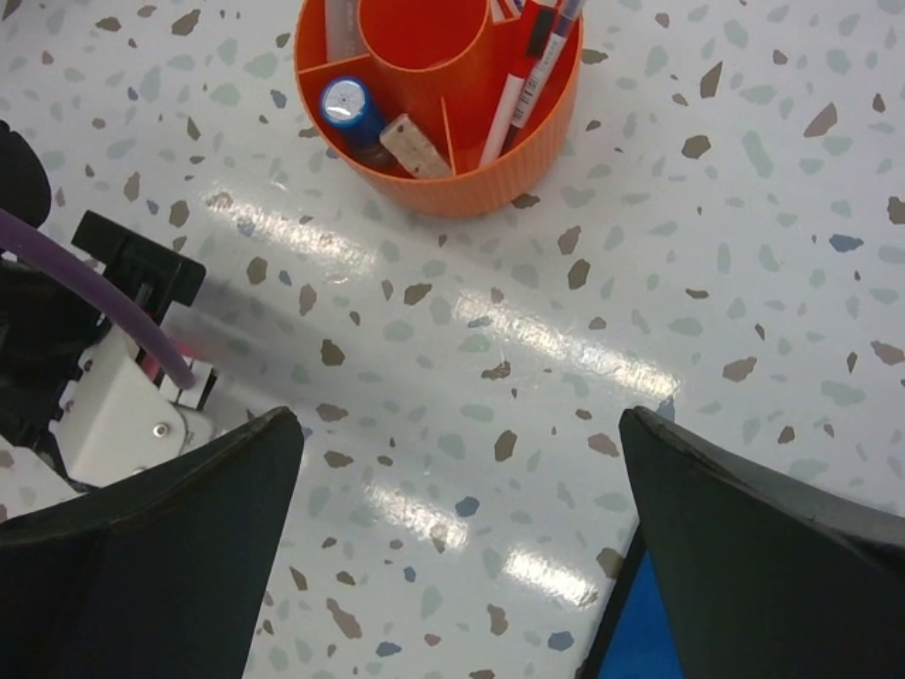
Input: what's the forward distance to the orange tub located at (419, 84) from the fingertips along the gripper's axis
Output: about 182 mm
Input: Within 50 mm, is the end effector aimed at the orange tub located at (419, 84)? Answer yes or no.
Output: yes
